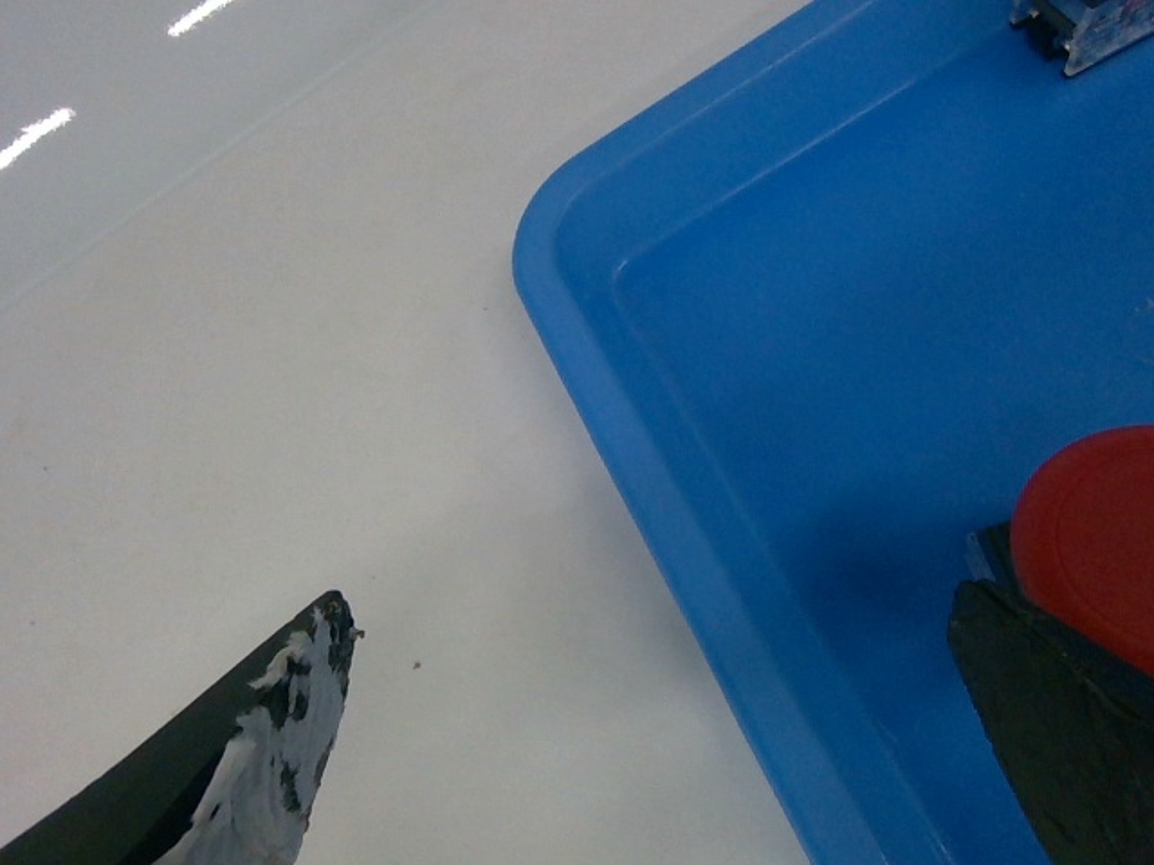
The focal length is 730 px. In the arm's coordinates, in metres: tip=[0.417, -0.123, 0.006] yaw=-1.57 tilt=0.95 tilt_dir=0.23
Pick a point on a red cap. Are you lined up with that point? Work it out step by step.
Red cap: at (1089, 541)
Spot straight below the gripper: (734, 660)
Offset right in the image ≈ 0.061 m
Offset up in the image ≈ 0.010 m
Image right, in the arm's axes = (cos(yaw), sin(yaw)) = (cos(-1.57), sin(-1.57)) = (0.001, -1.000)
Image up, in the arm's axes = (-sin(yaw), cos(yaw)) = (1.000, 0.001)
Move = offset right × image right + offset up × image up = 0.061 × (0.001, -1.000) + 0.010 × (1.000, 0.001) = (0.010, -0.061) m
New position = tip + move = (0.417, -0.123) + (0.010, -0.061) = (0.427, -0.184) m
Distance to move = √(0.010² + (-0.061)²) = 0.062 m
Lined up (within 0.02 m)? 0.062 ≥ 0.02, so no
